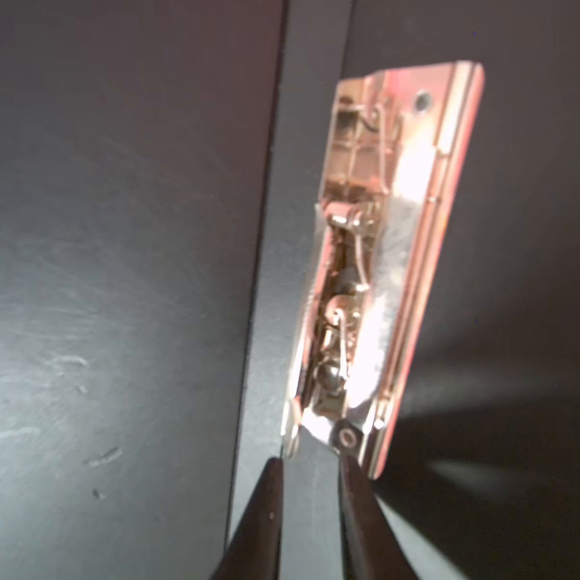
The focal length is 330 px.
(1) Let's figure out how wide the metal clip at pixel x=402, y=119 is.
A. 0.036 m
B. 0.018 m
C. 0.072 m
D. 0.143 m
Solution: A.
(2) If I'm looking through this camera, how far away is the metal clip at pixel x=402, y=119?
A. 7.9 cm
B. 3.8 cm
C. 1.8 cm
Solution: A.
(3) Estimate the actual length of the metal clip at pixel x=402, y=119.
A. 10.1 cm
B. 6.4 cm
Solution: A.
